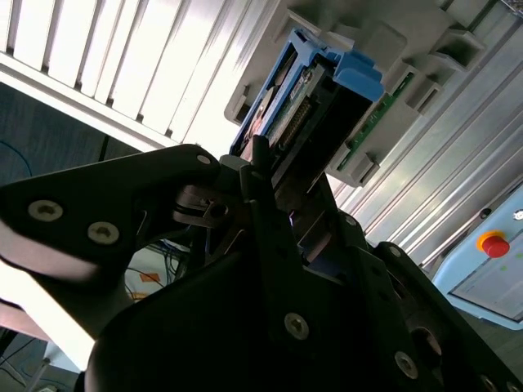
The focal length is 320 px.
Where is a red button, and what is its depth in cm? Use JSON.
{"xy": [494, 245], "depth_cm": 42.0}
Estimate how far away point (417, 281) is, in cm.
11.0
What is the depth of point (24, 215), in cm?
6.6
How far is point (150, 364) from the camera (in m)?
0.055
